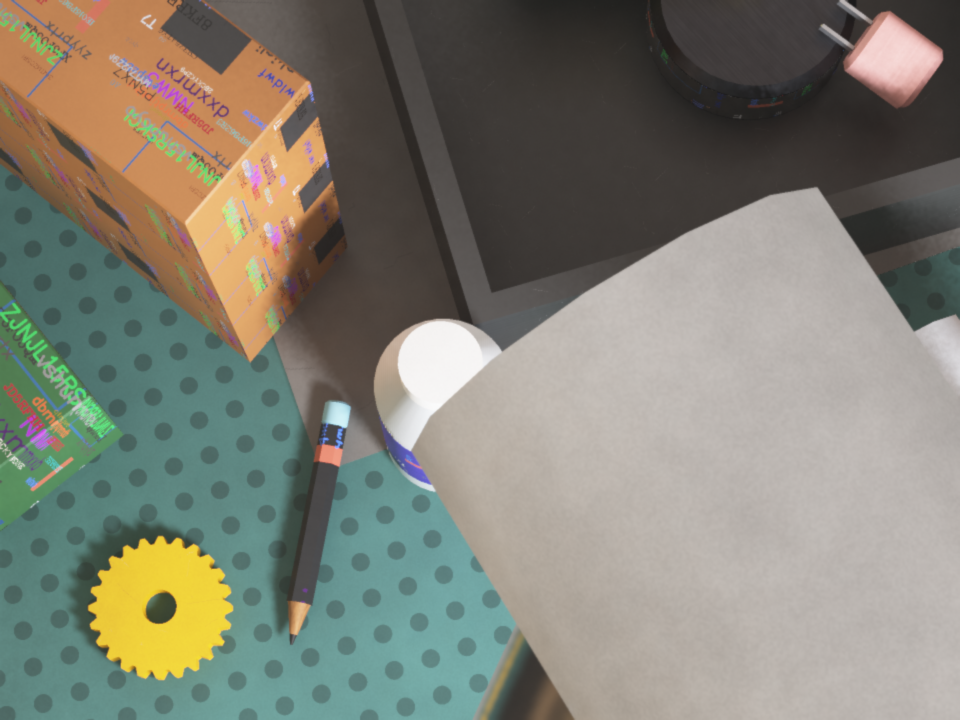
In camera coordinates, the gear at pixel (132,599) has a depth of 0.895 m.
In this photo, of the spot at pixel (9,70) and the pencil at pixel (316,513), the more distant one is the pencil at pixel (316,513).
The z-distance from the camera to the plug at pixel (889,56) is 0.902 m.
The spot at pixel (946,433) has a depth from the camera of 0.433 m.
